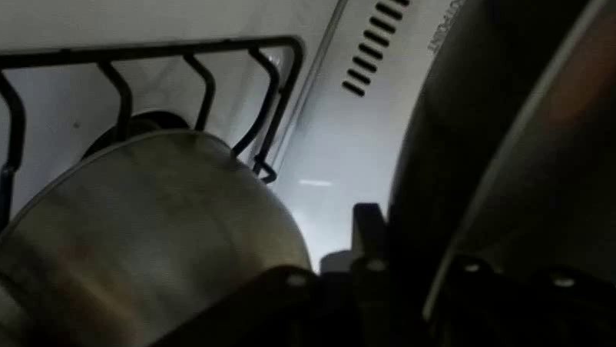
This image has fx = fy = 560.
Input: Estimate how far from the lens point [379, 195] is. Answer in cm.
Output: about 50.5 cm
Input: What's the camera's distance to point [186, 45]? Answer in cm.
Output: about 34.3 cm
Input: Kindly provide the distance between point [77, 50] and point [186, 45]. Answer in cm.
Output: about 7.0 cm
